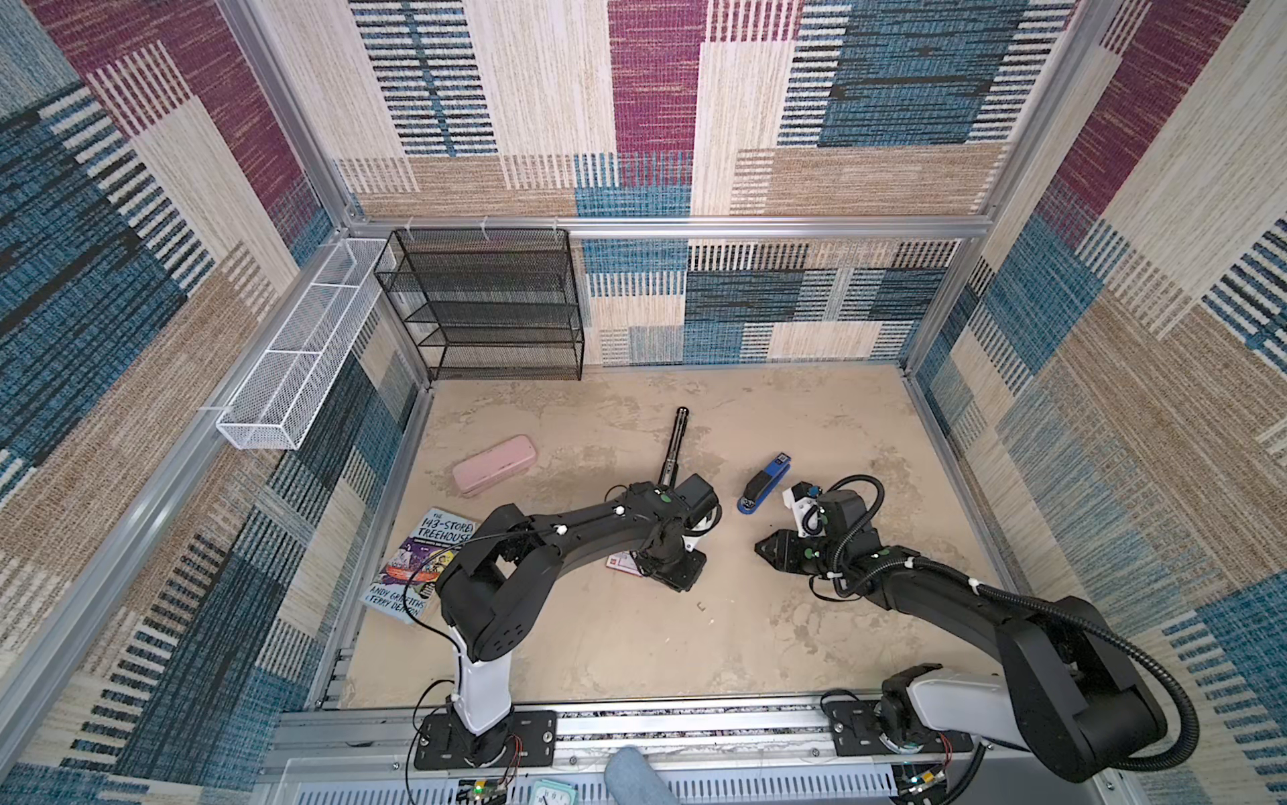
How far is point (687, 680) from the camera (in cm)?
79.8
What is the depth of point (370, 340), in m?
1.04
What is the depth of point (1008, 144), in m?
0.89
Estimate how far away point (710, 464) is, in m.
1.07
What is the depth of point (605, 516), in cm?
58.7
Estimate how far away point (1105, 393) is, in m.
0.74
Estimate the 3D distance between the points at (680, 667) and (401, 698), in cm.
43.4
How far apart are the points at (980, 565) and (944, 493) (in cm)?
15.1
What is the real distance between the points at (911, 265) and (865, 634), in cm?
75.4
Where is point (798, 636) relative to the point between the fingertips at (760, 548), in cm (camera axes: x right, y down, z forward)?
5.1, 13.3, -5.7
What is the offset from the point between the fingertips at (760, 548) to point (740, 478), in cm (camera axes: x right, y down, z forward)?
-1.1, -10.7, 14.1
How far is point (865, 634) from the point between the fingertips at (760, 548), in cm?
21.5
